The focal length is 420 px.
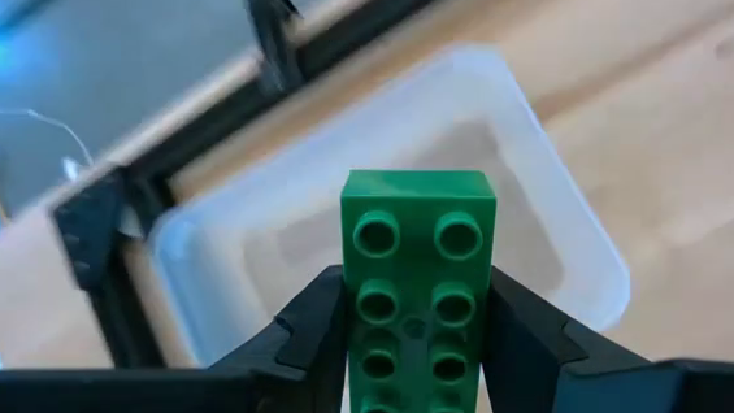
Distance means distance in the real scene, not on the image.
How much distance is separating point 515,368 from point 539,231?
0.532 feet

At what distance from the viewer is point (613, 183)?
0.214m

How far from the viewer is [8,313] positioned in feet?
0.988

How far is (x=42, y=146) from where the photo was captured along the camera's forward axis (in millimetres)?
1369

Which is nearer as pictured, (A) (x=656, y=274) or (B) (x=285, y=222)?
(A) (x=656, y=274)

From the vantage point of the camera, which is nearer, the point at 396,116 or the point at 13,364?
the point at 396,116

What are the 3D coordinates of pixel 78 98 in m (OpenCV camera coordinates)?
(-0.921, -0.346, 1.352)

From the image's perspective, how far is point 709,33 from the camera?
0.209 metres

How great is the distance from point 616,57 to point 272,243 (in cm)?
21.7

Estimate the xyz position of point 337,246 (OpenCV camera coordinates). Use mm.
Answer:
(-17, 23, 247)

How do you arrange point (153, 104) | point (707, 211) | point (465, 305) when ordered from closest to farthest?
point (465, 305), point (707, 211), point (153, 104)

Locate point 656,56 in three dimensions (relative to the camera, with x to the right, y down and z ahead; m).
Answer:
(0.149, -0.077, 0.214)

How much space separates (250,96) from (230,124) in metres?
0.021

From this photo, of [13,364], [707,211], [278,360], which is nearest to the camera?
[278,360]

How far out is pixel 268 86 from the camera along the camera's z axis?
0.247 m

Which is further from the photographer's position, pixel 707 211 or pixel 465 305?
pixel 707 211

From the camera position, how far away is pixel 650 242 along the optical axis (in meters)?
0.207

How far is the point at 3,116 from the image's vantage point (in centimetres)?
142.7

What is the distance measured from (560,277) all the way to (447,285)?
6.27 inches

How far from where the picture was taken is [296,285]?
0.249 metres

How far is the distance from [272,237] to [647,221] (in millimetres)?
205

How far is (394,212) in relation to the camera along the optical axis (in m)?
0.081

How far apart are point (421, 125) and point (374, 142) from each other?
0.029 m
